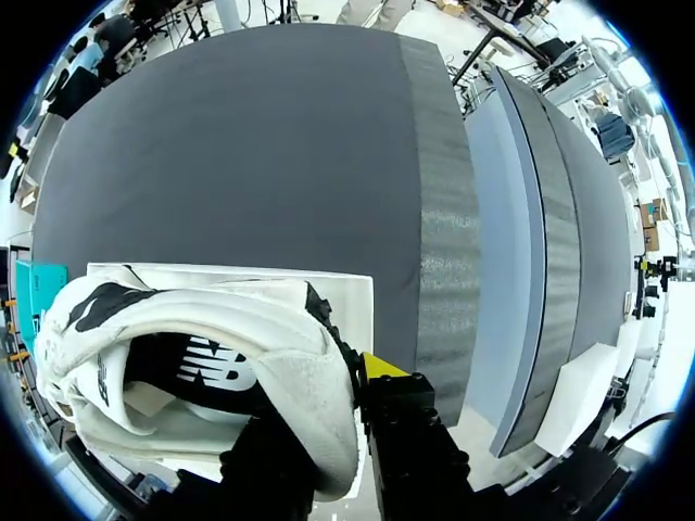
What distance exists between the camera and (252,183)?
322 millimetres

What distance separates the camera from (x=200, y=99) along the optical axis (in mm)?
310

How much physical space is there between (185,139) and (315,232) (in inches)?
12.82

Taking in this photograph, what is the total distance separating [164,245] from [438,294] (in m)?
0.471

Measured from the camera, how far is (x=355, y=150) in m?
0.344

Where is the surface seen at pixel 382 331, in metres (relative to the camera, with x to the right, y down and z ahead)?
(0.057, 0.101, 0.341)

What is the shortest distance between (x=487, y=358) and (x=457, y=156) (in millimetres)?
576

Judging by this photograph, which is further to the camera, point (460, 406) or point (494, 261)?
point (494, 261)

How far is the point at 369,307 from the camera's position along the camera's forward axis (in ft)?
0.636

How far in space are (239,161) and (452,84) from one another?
521 millimetres

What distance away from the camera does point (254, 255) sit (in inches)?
12.61

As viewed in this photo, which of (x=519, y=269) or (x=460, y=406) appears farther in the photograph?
(x=519, y=269)

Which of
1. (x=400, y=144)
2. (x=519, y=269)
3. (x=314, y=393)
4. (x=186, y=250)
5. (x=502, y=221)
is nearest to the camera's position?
(x=314, y=393)

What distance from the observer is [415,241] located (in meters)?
0.349

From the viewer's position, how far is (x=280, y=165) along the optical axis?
1.077ft

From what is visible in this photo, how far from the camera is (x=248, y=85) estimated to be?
12.75 inches

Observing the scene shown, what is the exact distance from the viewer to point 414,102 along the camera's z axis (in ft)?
1.191

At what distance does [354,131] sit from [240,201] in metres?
0.221

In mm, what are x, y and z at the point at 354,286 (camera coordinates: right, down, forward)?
(8, 17, 193)

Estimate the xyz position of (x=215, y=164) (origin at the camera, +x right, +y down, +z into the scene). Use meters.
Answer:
(-0.220, -0.172, 0.315)

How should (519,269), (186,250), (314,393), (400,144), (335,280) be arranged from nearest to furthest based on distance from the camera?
(314,393), (335,280), (186,250), (400,144), (519,269)

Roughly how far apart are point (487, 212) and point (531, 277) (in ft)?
0.888
